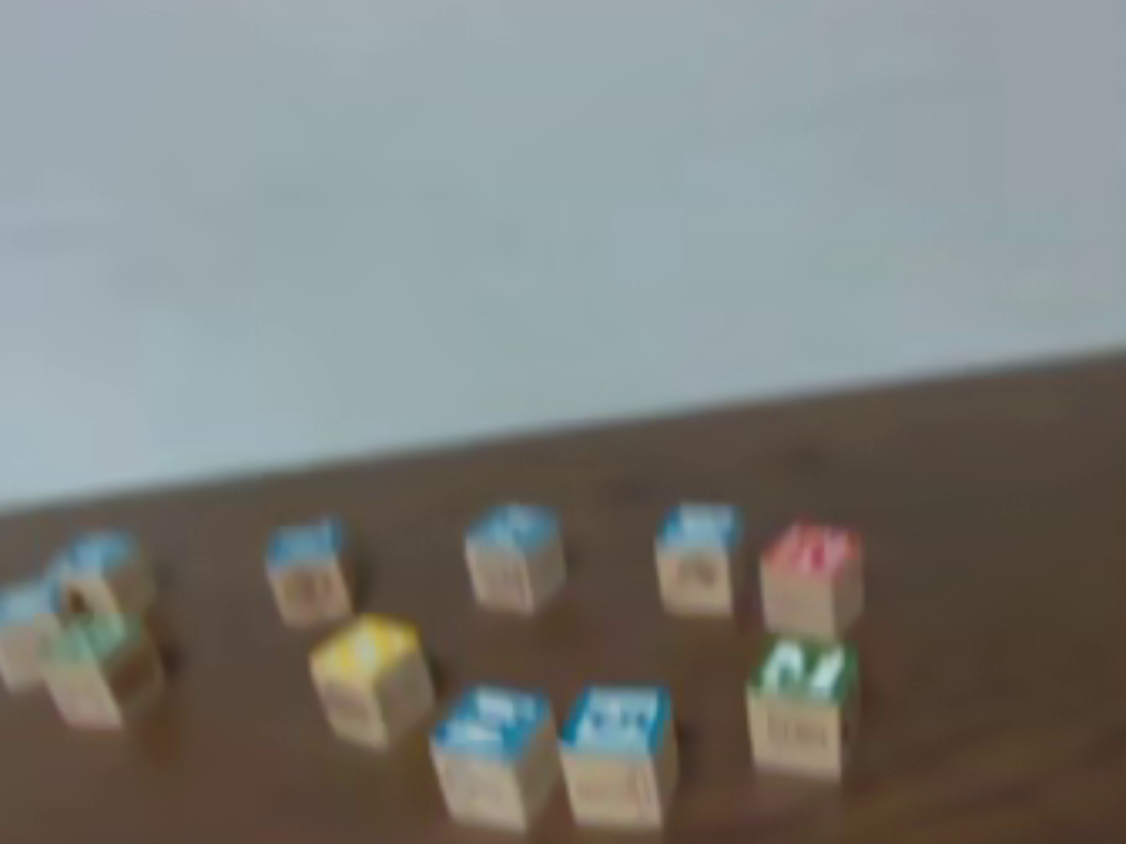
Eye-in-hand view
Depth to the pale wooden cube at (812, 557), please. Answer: Maybe 16 inches.
